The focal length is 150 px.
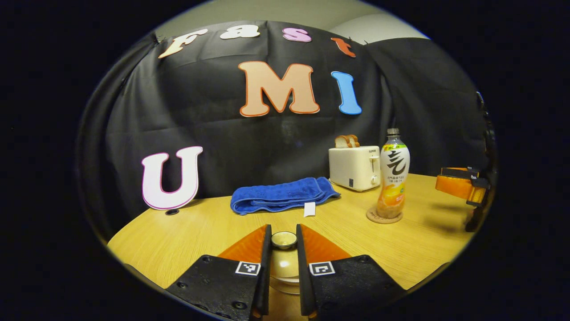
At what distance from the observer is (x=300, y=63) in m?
0.54

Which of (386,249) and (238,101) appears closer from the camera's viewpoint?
(386,249)

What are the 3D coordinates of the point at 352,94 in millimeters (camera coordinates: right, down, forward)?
(341, -389, 590)

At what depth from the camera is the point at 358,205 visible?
313 mm

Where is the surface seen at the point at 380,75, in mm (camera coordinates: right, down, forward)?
(647, -659, 620)

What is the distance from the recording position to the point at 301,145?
58.9 centimetres

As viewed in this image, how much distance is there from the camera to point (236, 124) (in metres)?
0.52

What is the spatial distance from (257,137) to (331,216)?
418mm

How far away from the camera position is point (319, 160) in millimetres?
613

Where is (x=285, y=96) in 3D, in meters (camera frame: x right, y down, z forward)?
(0.002, -0.314, 0.540)

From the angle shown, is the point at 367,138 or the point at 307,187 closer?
the point at 307,187

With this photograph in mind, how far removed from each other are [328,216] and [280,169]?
33.0 cm

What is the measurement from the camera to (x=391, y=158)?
0.642 ft

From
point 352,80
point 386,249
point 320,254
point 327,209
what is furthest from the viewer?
point 352,80

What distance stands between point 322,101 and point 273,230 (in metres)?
0.60

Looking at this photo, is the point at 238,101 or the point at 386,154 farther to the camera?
the point at 238,101

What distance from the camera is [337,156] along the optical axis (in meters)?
0.50

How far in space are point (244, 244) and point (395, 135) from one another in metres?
0.29

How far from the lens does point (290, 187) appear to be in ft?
1.58

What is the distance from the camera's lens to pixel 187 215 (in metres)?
0.32

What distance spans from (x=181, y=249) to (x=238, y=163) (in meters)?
0.42

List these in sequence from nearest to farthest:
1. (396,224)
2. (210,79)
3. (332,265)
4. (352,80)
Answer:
(332,265), (396,224), (210,79), (352,80)

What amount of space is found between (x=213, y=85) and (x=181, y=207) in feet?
1.82
